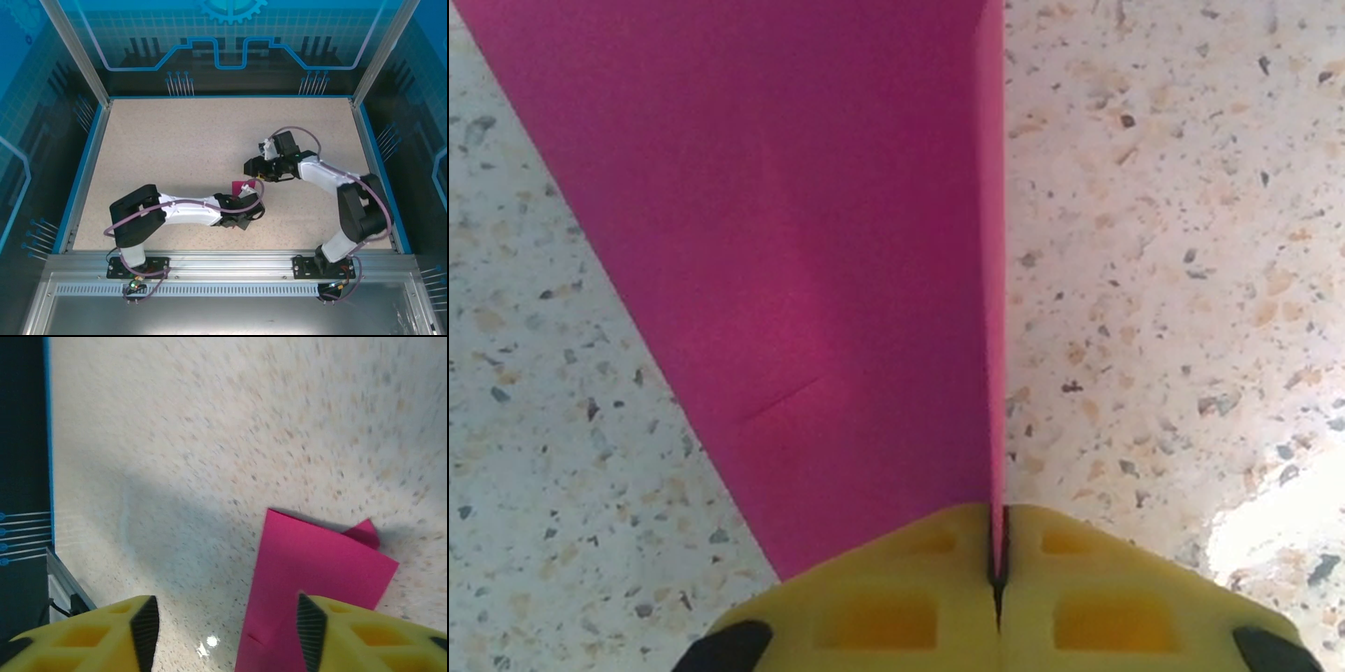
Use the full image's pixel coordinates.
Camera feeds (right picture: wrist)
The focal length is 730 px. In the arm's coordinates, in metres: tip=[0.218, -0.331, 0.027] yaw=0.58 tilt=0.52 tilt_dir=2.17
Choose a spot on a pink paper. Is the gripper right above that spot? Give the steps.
Pink paper: at (767, 168)
Going straight down, the gripper lands at: (1001, 516)
Error right in the image ≈ -0.035 m
Error up in the image ≈ 0.052 m
Image right, in the arm's axes = (cos(yaw), sin(yaw)) = (cos(0.58), sin(0.58)) = (0.836, 0.548)
Image up, in the arm's axes = (-sin(yaw), cos(yaw)) = (-0.548, 0.836)
Move = error right × image right + error up × image up = -0.035 × (0.836, 0.548) + 0.052 × (-0.548, 0.836) = (-0.058, 0.024) m
New position = tip + move = (0.218, -0.331) + (-0.058, 0.024) = (0.160, -0.307) m
Length of the move = √((-0.058)² + 0.024²) = 0.063 m
Lined up (within 0.02 m)? 0.063 ≥ 0.02, so no
